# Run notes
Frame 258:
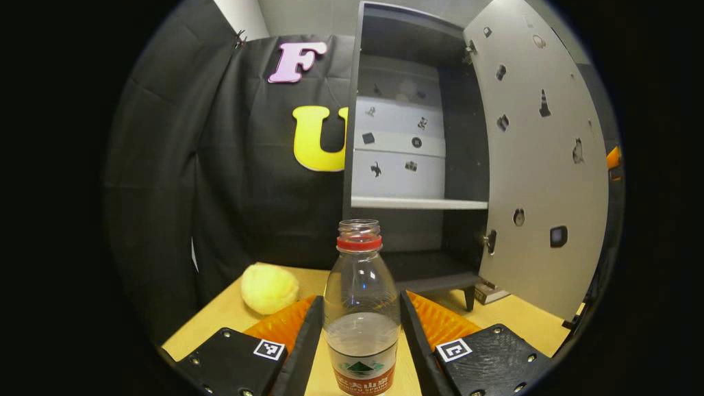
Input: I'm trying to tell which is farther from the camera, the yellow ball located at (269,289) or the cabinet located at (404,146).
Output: The cabinet is farther.
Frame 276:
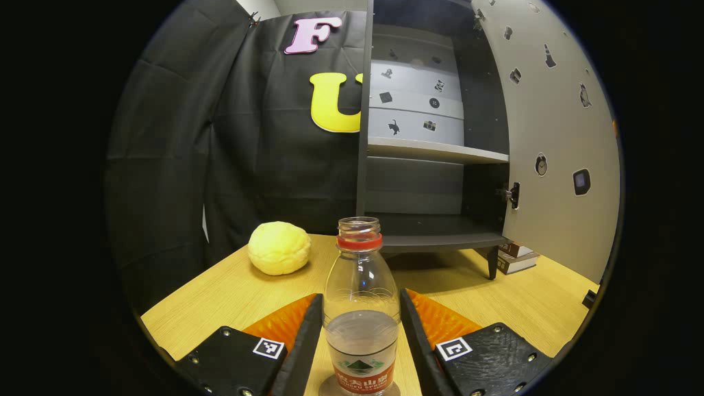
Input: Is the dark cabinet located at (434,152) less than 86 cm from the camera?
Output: Yes
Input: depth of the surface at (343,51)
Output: I'd estimate 80.5 cm.
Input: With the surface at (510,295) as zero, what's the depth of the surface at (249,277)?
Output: My estimate is 10.6 cm.
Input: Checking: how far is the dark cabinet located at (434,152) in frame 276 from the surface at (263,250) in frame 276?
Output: About 44.1 cm.
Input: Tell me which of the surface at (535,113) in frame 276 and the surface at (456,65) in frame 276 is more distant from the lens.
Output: It's the surface at (456,65) in frame 276.
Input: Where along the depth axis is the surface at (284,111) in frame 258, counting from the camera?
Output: About 86.0 cm from the camera.
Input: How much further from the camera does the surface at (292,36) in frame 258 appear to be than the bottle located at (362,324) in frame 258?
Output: The surface at (292,36) in frame 258 is farther by 81.2 cm.
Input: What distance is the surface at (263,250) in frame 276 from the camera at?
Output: That's 44.4 cm.
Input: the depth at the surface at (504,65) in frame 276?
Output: The camera is 32.3 cm from the surface at (504,65) in frame 276.
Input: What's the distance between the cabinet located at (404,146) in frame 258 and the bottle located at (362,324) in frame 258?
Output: 67.3 cm
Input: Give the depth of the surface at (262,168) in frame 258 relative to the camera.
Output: About 83.2 cm.
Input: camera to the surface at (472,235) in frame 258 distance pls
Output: Looks like 48.9 cm.
